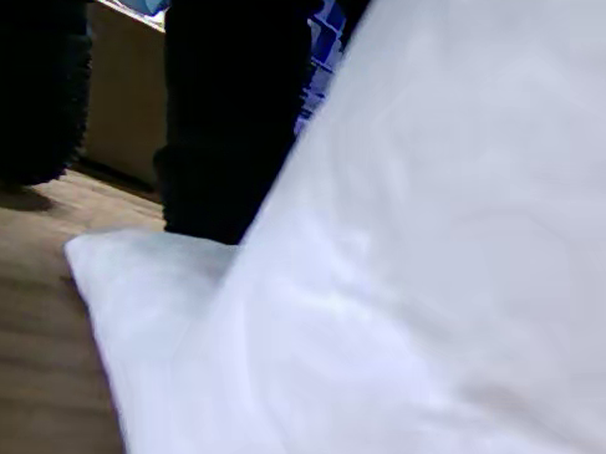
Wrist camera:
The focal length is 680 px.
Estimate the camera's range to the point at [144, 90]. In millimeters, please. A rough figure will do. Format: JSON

{"result_mm": 161}

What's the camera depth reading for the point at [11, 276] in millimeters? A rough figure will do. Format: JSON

{"result_mm": 91}

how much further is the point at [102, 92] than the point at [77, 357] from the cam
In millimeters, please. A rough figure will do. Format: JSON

{"result_mm": 81}

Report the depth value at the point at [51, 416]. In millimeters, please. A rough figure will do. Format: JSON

{"result_mm": 68}

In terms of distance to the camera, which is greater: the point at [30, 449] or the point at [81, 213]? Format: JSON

{"result": "point at [81, 213]"}

